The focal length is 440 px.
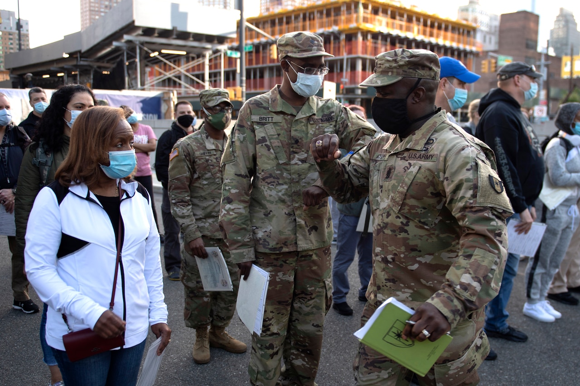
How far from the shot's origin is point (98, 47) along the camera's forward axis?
97.3 feet

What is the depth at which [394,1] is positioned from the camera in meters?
47.1

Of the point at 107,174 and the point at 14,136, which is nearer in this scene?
the point at 107,174

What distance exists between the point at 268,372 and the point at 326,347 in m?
1.26

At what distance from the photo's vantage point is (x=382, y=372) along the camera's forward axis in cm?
203

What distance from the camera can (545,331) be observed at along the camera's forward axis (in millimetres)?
4234

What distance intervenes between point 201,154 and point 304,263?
148 centimetres

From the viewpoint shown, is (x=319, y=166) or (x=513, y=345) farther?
(x=513, y=345)

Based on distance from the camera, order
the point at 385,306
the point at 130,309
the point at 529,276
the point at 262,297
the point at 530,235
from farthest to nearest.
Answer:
the point at 529,276 > the point at 530,235 > the point at 262,297 > the point at 130,309 > the point at 385,306

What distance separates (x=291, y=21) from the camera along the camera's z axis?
49531 millimetres

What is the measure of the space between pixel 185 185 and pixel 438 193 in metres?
2.26

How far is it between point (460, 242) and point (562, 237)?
366cm

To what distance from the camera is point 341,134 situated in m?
2.80

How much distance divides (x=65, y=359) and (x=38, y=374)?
1.73 meters

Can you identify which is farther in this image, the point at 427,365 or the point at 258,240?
the point at 258,240

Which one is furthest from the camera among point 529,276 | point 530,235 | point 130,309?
point 529,276

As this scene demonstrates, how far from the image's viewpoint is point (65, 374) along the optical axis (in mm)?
1933

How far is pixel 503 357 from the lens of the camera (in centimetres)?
370

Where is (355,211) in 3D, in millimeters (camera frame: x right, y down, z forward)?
(704, 198, 4723)

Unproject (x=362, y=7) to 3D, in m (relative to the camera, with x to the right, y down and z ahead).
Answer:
(7.24, -18.54, 44.03)

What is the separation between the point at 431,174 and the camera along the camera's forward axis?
190cm

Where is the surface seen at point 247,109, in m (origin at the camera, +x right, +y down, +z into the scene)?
(-0.26, -0.51, 2.71)

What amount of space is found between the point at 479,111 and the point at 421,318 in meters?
3.19
